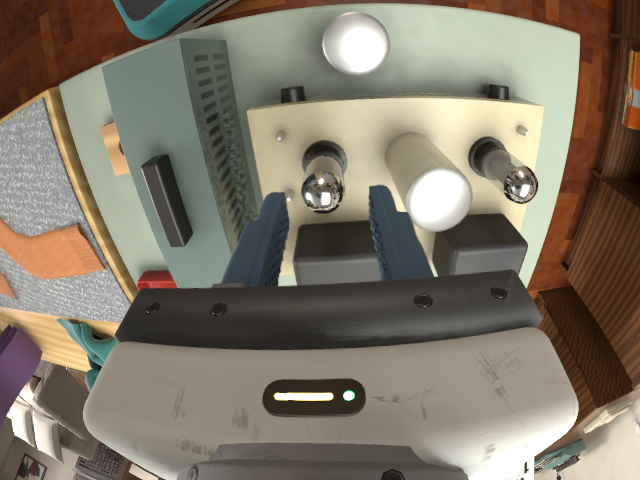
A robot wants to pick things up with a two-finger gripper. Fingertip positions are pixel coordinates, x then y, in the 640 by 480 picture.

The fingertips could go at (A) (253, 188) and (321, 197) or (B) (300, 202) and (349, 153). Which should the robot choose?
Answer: B

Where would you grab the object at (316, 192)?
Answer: [[289, 177], [359, 181]]

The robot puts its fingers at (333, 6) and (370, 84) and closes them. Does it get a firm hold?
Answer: Yes

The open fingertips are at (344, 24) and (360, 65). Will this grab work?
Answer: No

